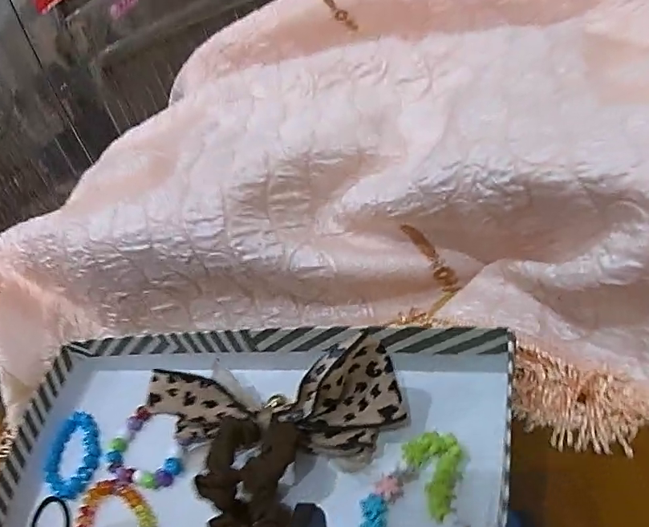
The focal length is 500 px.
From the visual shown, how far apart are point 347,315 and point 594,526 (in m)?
0.189

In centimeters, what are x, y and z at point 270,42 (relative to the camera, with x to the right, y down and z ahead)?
(-6.0, -22.2, 45.3)

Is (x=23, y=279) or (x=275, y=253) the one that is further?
(x=23, y=279)

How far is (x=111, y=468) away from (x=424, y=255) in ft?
0.782

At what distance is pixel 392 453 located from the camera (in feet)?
0.746

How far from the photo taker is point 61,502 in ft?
0.913

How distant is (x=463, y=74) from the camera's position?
293 millimetres

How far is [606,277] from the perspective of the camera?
19.2cm

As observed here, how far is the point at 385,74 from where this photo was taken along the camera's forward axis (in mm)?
337

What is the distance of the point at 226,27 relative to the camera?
49.4 centimetres

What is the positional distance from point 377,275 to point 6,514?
0.308 metres

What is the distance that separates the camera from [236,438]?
236 mm

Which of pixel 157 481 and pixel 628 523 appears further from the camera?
pixel 157 481

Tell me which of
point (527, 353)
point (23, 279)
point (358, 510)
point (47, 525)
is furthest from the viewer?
point (23, 279)

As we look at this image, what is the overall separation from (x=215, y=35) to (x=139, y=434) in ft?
1.353

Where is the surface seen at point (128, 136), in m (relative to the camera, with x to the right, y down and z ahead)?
(-0.191, -0.131, 0.446)

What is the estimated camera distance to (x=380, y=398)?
8.92 inches

